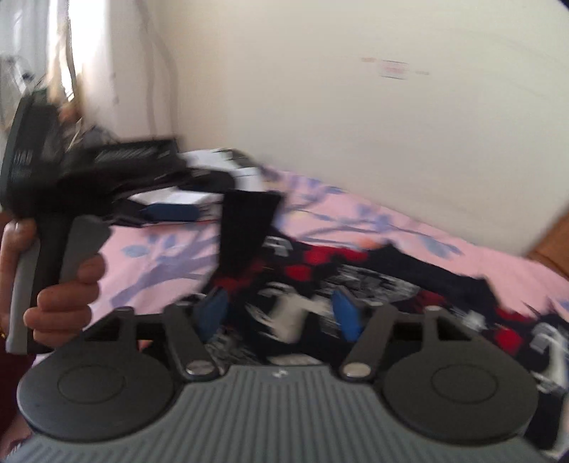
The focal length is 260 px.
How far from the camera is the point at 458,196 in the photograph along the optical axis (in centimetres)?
36.5

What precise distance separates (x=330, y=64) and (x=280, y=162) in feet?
0.86

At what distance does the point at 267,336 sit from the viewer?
0.21 m

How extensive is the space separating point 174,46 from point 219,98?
0.724ft

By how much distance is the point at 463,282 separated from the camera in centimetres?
24.0

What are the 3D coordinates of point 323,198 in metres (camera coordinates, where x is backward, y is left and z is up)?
(-0.452, -0.078, 0.051)

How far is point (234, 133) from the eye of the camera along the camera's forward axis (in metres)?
0.69

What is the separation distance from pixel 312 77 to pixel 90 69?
38.89 inches

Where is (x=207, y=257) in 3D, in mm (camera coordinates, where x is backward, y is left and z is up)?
(-317, 86, -36)

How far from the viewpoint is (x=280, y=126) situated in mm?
571

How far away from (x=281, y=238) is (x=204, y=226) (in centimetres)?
11.7

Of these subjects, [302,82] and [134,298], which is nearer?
[134,298]

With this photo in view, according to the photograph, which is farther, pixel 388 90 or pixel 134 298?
pixel 388 90

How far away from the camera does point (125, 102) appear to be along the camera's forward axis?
0.71 metres

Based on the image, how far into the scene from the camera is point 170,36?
0.56m

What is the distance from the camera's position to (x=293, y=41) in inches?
17.42

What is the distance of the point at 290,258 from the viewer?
29.9cm

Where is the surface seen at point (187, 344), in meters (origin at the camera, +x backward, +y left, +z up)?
(-0.065, 0.025, -0.032)

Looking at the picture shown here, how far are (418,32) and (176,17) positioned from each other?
0.63 meters

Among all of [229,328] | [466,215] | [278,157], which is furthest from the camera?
[278,157]

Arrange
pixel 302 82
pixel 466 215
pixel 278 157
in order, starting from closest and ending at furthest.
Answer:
pixel 466 215 < pixel 302 82 < pixel 278 157

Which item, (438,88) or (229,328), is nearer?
(229,328)

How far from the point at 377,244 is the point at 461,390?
0.31 meters
